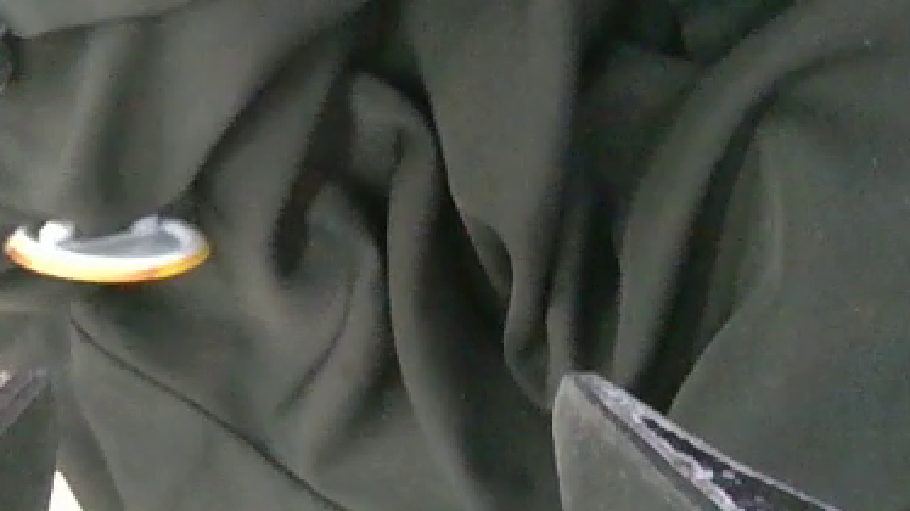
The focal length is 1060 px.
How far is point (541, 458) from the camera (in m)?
0.26
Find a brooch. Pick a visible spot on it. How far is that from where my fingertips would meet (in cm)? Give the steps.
Where the fingertips would meet: at (296, 398), depth ≈ 14.9 cm
Brooch: at (108, 249), depth ≈ 22.0 cm
Ahead = object depth - fingertip depth = 22.0 - 14.9 = 7.1 cm
Right of the fingertips ≈ -4.1 cm
Down from the fingertips ≈ -2.1 cm
Distance = √(ahead² + right² + down²) = √(7.1² + (-4.1)² + (-2.1)²) = 8.5 cm
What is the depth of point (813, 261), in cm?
21.7
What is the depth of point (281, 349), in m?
0.29
